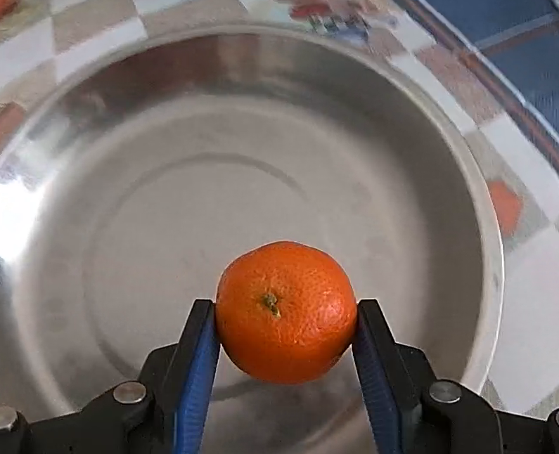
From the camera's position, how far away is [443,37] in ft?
0.743

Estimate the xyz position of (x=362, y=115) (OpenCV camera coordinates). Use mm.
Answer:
(38, -51, 190)

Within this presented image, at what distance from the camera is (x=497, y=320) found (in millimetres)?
128

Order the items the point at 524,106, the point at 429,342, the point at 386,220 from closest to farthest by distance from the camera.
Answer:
1. the point at 429,342
2. the point at 386,220
3. the point at 524,106

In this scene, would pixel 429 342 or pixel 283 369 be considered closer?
pixel 283 369

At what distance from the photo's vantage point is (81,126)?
20.5 centimetres

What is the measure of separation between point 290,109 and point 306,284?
0.122 m

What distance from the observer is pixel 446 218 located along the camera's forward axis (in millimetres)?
159

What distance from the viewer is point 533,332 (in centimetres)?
15.4

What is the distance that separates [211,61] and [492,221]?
15.3 centimetres

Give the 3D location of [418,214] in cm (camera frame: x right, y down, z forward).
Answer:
(5.8, -0.5, 17.3)

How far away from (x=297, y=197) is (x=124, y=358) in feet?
0.341

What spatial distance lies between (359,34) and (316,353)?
19.6 cm

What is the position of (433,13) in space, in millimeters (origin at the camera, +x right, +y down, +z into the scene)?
(98, -134, 237)

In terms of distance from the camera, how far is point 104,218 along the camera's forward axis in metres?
0.198

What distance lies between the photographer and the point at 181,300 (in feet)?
0.584

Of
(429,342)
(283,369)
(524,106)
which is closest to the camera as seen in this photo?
(283,369)

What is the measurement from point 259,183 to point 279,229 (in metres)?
0.025

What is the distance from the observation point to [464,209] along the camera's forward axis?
151 mm

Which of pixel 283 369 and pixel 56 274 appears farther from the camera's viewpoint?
pixel 56 274

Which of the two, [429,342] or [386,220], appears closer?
[429,342]

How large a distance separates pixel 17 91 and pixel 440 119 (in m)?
0.264

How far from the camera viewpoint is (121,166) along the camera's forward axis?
8.21 inches
